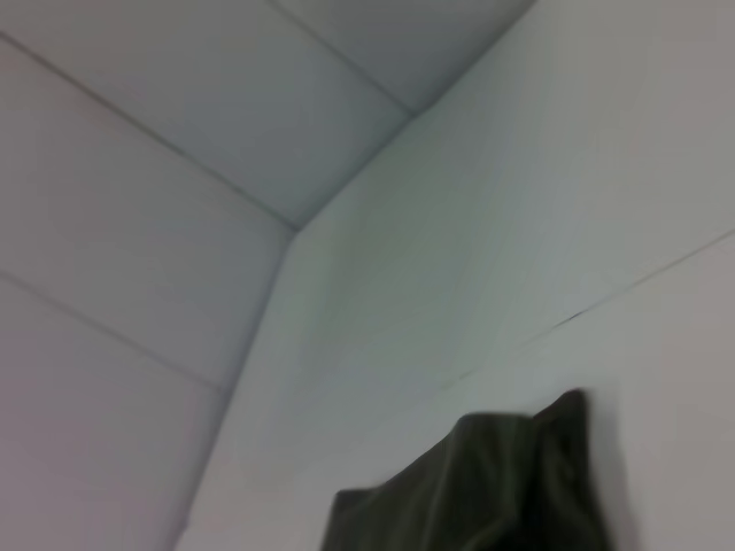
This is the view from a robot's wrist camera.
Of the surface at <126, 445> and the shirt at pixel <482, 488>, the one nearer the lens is the shirt at pixel <482, 488>.
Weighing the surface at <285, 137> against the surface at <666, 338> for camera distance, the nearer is the surface at <666, 338>.
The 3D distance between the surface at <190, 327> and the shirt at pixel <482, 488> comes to 0.810 m.
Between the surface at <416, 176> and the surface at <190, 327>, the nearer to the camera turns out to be the surface at <416, 176>.
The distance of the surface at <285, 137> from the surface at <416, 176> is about 0.334 m.
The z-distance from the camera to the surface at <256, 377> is 1.054 m.
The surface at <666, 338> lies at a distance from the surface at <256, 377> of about 0.747 m.
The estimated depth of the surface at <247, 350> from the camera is 1.176 m.
